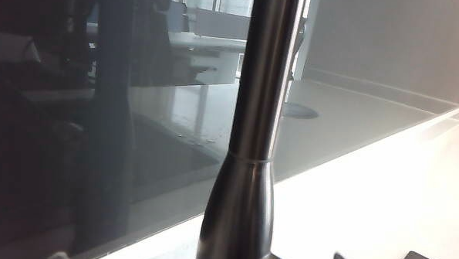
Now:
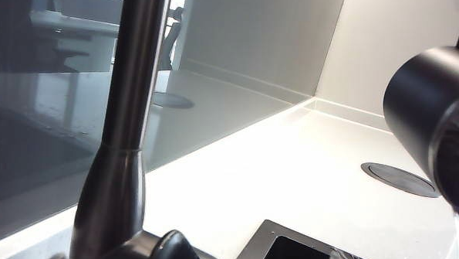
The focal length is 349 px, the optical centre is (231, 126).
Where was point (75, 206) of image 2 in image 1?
[201, 215]
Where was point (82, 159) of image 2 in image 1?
[209, 167]
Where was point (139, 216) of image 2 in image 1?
[267, 236]
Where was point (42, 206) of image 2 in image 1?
[171, 213]
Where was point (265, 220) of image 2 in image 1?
[411, 252]
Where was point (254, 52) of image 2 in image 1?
[389, 56]
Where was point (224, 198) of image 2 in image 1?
[354, 221]
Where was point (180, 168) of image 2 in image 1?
[304, 184]
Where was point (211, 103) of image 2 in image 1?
[339, 113]
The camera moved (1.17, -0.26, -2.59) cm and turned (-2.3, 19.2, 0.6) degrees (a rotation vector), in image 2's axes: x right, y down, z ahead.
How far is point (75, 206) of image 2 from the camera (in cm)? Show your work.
Same point in image 1: (201, 215)
Lens distortion: small
Corrected for the turn = (201, 215) rotated by (2.3, -19.2, -0.6) degrees = (77, 208)
Parallax in x = 77 - 75 = 2 px, too small to triangulate
Depth ≈ 31.0 cm
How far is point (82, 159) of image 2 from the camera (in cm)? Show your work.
Same point in image 1: (209, 167)
Lens distortion: small
Corrected for the turn = (209, 167) rotated by (2.3, -19.2, -0.6) degrees = (85, 156)
Parallax in x = 85 - 82 = 3 px, too small to triangulate
Depth ≈ 30.4 cm
